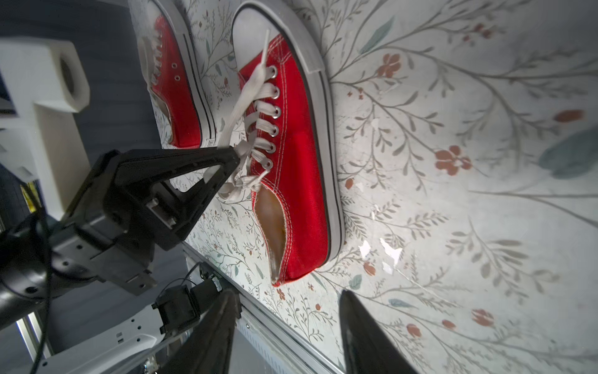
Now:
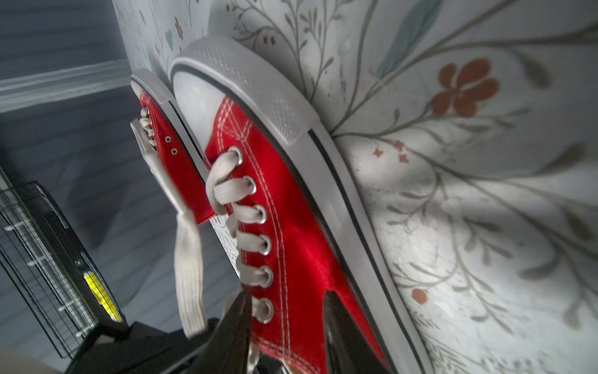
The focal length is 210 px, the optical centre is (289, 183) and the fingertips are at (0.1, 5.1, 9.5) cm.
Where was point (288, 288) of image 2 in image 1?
[283, 157]
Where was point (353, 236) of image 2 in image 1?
[326, 138]
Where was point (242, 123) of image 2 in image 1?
[285, 52]
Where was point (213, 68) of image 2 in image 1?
[277, 15]
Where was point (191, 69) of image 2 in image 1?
[260, 10]
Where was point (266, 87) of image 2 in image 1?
[303, 39]
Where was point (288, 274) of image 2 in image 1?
[285, 150]
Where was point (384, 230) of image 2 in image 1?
[341, 142]
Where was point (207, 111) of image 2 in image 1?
[262, 38]
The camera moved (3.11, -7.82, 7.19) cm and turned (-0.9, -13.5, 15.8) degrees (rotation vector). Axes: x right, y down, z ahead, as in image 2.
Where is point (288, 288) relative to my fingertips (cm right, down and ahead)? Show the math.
In image 1: (283, 157)
Lens distortion: small
With the camera's turn undone = (283, 157) rotated by (0.9, 13.5, -15.8) degrees = (325, 149)
Shift in y = 149 - 288 = -139 px
Pixels from centre = 149 - 183 = -34 px
Depth = (focal length * move down - pixels from centre * move ahead) / shift = (210 * (-7.82) - (-34) * 7.19) / (-139) = (-1642.2 - (-244.46)) / (-139) = -1397.74 / (-139) = 10.1 cm
Right of the camera: about 0.0 cm
Down from the camera: about 4.7 cm
Offset = (right, down, depth) - fingertips = (0.0, 4.7, 10.1) - (0.1, 5.1, 9.5) = (-0.1, -0.4, 0.6) cm
If I closed now, would that point be between the fingertips? maybe
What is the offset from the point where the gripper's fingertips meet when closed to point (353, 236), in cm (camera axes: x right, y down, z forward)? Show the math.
In image 1: (326, 138)
Lens distortion: small, but non-square pixels can throw off triangulation
Depth: about 10.3 cm
Right of the camera: about 3.1 cm
Down from the camera: about 2.4 cm
Offset = (right, down, depth) - fingertips = (3.1, 2.4, 10.3) - (0.1, 5.1, 9.5) = (3.0, -2.7, 0.8) cm
If I closed now, would that point be between the fingertips? no
